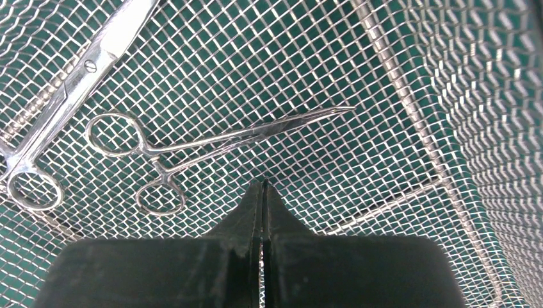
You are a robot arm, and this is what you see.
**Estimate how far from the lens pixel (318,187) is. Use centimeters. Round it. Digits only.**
15

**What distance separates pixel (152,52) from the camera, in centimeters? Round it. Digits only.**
12

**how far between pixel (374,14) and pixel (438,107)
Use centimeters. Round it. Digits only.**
5

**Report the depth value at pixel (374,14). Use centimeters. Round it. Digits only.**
11

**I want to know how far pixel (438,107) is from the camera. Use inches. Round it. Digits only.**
5

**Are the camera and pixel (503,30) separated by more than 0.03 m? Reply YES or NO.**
YES.

